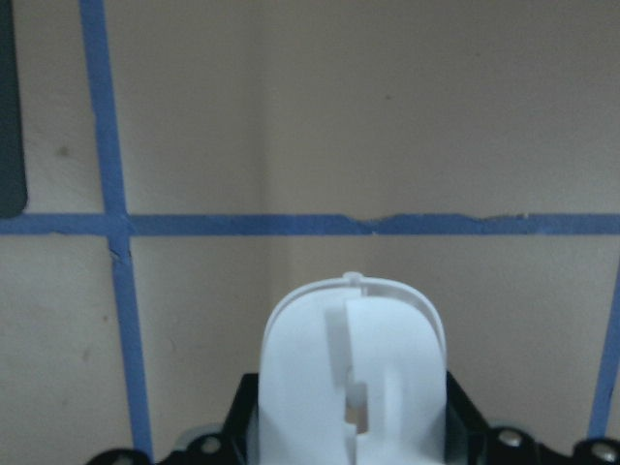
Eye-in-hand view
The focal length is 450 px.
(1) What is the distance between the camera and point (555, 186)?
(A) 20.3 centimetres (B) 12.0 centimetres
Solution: A
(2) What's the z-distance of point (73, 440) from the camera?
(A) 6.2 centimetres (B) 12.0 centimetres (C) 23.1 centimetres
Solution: C
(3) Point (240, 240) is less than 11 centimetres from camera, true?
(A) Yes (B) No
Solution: B
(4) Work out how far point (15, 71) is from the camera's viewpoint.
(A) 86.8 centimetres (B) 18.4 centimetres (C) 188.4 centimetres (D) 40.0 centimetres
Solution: B
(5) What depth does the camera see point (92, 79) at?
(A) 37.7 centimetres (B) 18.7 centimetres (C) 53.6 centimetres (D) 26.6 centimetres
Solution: B
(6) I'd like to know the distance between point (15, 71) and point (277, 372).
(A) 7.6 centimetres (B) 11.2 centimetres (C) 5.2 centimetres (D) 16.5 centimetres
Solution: D
